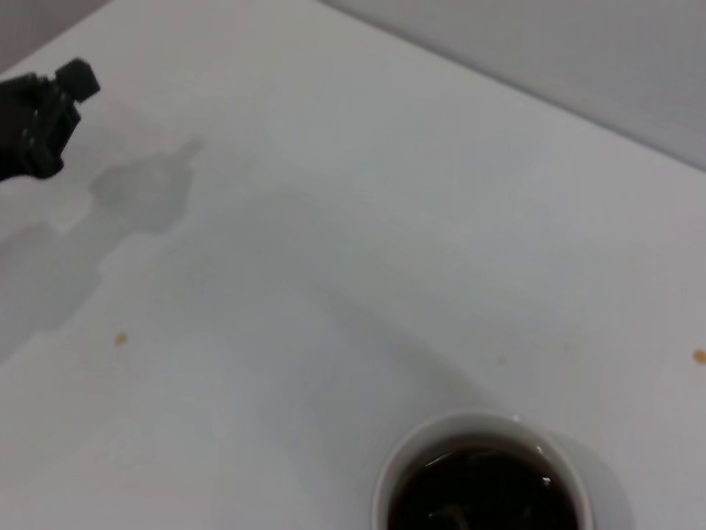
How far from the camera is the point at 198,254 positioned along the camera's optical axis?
45.4cm

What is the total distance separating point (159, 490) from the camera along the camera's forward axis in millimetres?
362

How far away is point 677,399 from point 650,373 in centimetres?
1.8

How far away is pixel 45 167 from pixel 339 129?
0.721 ft

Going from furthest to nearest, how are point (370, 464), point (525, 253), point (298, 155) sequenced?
point (298, 155) > point (525, 253) > point (370, 464)

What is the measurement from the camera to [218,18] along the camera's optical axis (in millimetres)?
611

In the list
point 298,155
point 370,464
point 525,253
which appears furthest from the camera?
point 298,155

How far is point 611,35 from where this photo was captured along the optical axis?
0.39 meters

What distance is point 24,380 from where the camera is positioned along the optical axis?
41.9 cm

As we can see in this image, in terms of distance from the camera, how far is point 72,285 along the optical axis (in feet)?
1.50

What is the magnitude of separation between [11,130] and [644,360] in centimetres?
34.8

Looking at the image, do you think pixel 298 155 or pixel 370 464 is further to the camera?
pixel 298 155

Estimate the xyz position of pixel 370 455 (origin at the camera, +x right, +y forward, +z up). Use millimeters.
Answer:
(5, 353, -99)

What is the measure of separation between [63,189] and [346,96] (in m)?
0.23

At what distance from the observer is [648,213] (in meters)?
0.41

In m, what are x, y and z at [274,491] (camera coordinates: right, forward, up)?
(-0.045, 0.351, -0.117)

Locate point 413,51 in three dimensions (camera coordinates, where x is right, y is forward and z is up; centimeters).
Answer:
(4.2, 53.7, 17.3)

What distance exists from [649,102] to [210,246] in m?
0.29

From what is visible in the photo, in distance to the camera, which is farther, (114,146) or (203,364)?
(114,146)

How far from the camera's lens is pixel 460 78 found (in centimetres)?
50.9

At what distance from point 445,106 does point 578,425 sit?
0.836ft

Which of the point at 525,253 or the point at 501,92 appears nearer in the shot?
the point at 525,253

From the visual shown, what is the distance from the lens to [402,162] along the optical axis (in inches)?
18.52
